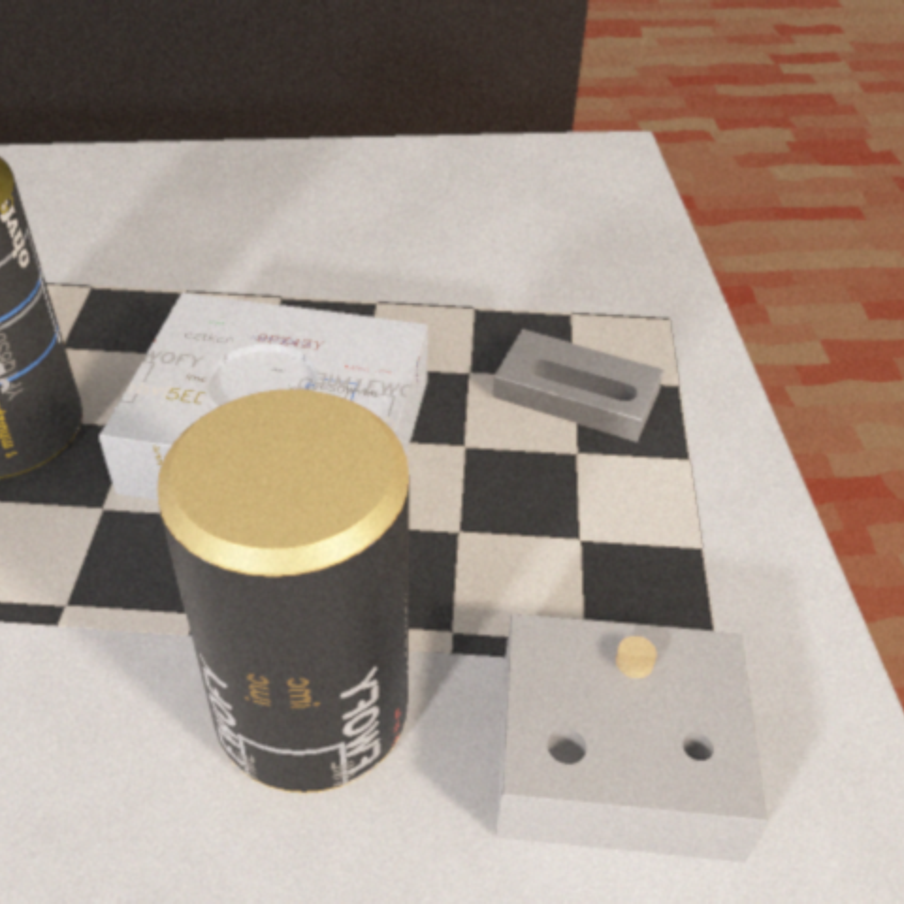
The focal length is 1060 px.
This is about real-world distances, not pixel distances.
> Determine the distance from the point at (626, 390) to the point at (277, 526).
~0.245 metres
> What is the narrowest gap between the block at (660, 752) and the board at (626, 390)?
~0.116 metres
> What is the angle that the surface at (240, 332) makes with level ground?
~0°
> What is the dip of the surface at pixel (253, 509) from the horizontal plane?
~0°
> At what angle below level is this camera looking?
~46°
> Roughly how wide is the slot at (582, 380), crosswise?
~0.012 metres
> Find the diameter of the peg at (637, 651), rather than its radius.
~0.012 metres
